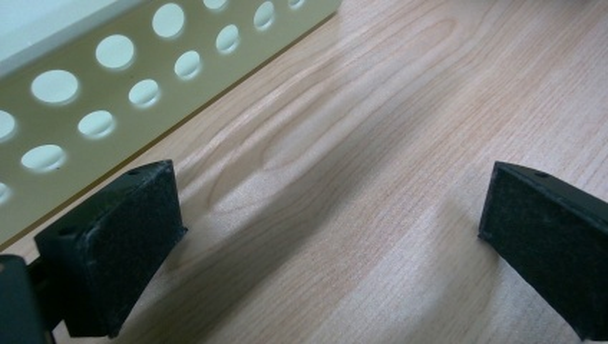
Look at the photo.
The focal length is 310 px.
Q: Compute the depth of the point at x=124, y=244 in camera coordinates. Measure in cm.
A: 6 cm
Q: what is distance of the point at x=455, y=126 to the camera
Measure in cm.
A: 11 cm
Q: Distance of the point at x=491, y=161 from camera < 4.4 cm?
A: no
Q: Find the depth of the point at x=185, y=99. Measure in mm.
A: 102 mm
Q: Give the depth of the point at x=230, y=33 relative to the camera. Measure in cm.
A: 10 cm
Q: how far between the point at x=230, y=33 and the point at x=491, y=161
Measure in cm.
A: 10 cm
